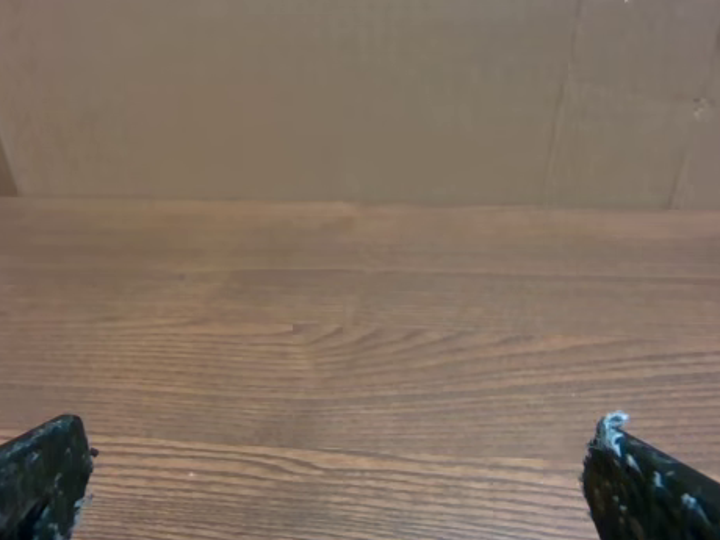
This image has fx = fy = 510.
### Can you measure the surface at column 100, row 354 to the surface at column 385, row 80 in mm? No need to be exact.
396 millimeters.

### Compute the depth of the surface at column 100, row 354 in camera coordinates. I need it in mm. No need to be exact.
378 millimeters.

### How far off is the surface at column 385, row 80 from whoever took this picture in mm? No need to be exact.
557 millimeters.

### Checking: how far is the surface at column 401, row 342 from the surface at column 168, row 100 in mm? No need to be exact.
410 millimeters.

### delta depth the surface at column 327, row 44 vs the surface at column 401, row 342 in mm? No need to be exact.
155 millimeters.

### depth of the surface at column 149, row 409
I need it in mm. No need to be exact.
330 millimeters.

